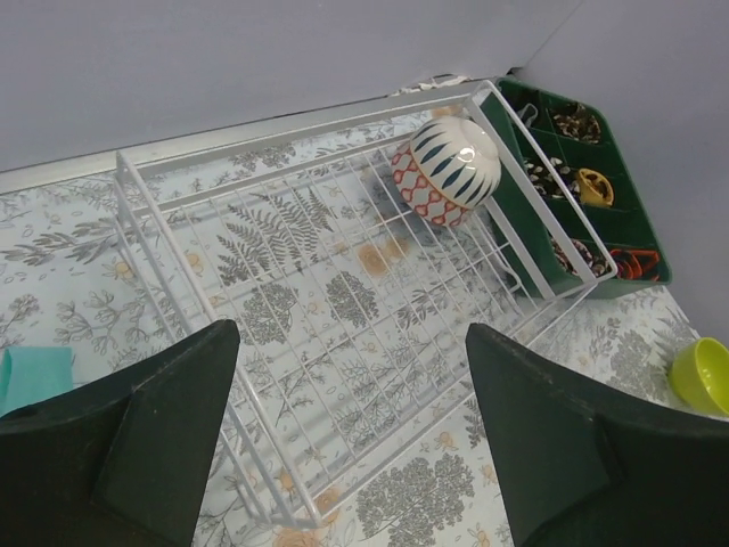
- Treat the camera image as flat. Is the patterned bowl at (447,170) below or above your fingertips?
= Above.
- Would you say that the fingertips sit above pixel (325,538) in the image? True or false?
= True.
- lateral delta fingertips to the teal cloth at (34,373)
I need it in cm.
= 21.7 to the left
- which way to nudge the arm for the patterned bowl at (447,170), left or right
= right
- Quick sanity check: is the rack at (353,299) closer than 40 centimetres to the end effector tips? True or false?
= True.
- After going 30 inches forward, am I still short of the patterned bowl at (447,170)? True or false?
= False.
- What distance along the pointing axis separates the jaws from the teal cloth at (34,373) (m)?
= 0.059
